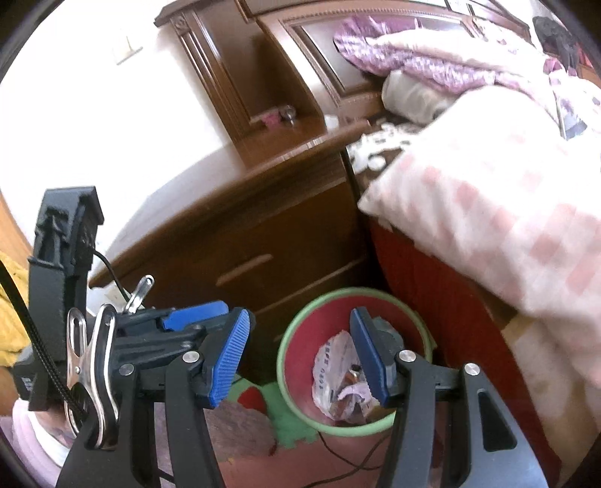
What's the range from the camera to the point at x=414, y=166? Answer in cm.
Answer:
16.7
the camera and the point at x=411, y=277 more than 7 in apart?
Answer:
Yes
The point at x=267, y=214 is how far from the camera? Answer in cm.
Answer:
29.2
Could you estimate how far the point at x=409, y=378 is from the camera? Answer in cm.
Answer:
6.2
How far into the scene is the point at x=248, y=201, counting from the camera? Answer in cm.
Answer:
27.2
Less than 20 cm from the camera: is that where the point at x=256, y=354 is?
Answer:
No
